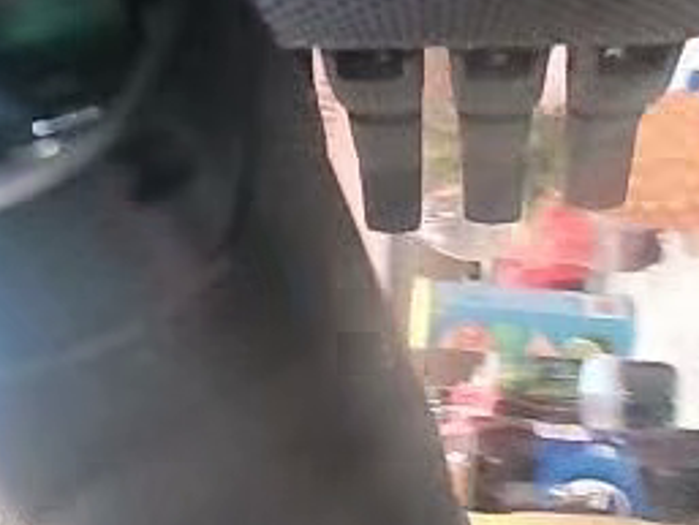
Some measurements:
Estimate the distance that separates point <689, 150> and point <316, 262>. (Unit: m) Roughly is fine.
~0.45m
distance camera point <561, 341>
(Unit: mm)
Maybe 693mm.
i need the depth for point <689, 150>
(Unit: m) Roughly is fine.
Point <689, 150> sits about 0.46m away.
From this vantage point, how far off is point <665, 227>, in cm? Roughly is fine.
It's 49cm away.
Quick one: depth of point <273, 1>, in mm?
Point <273, 1> sits about 69mm away.
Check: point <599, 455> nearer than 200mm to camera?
Nope
